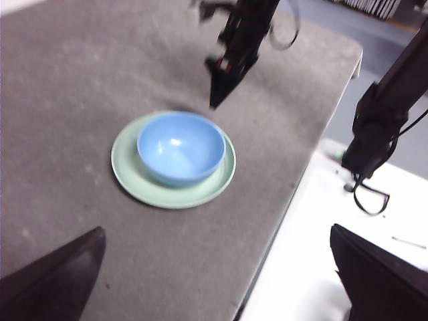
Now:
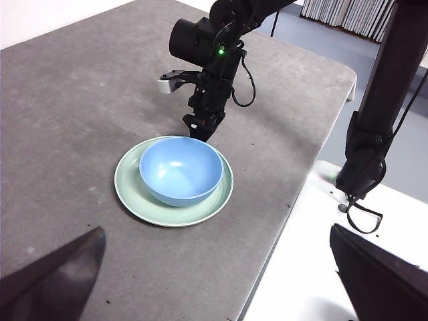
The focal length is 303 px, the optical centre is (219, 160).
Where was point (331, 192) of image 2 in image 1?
[337, 172]
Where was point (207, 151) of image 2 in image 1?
[208, 129]
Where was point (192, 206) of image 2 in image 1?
[193, 186]
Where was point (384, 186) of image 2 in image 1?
[389, 165]
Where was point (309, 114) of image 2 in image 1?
[314, 91]
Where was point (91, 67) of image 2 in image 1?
[84, 39]
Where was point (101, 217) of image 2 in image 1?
[99, 198]
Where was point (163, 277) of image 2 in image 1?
[164, 259]
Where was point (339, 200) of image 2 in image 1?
[345, 179]
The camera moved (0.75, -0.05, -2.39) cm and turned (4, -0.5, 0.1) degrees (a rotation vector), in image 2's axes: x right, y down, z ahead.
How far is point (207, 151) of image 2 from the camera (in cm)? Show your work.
In image 1: (208, 129)
Lens distortion: small
Corrected for the turn = (208, 129) rotated by (-4, 0.5, -0.1) degrees = (211, 150)
Disparity in x = 211 − 207 = 4 px, too small to triangulate
Estimated depth ≈ 54.5 cm
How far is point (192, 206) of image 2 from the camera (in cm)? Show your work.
In image 1: (193, 186)
Lens distortion: small
Corrected for the turn = (193, 186) rotated by (-4, 0.5, -0.1) degrees = (196, 207)
Disparity in x = 196 − 192 = 4 px, too small to triangulate
Estimated depth ≈ 50.7 cm
